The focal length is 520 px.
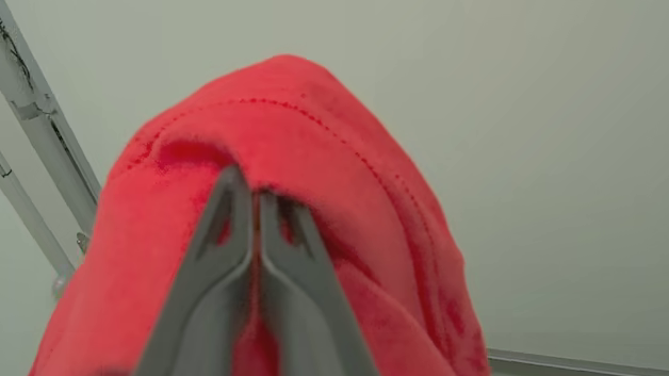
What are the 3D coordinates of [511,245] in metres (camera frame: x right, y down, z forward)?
(0.191, 0.062, 0.620)

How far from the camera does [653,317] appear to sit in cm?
61.8

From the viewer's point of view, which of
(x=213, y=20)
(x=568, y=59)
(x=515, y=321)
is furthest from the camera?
(x=515, y=321)

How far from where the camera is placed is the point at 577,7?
45.7cm

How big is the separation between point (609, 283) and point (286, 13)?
1.455ft

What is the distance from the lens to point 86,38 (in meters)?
0.64

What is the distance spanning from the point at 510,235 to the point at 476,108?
0.16m

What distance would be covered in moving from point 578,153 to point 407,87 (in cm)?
16.8

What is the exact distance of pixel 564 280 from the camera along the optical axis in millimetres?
626

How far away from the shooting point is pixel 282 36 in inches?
21.78

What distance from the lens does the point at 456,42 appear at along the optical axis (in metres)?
0.50

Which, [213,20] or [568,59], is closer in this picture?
[568,59]

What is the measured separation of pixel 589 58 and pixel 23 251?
2.324 ft

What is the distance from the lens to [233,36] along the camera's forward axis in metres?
0.57

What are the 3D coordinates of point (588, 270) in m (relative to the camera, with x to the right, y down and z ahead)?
(0.263, 0.085, 0.608)

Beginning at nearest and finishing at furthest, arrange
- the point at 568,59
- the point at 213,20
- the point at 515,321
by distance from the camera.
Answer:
the point at 568,59 → the point at 213,20 → the point at 515,321

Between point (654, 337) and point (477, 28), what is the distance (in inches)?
15.62

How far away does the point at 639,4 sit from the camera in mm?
442

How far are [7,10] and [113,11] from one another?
6.84 inches

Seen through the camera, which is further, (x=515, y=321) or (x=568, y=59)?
(x=515, y=321)

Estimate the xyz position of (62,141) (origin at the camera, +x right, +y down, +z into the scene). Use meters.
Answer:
(-0.407, -0.069, 0.727)

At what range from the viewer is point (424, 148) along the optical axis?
1.903 feet
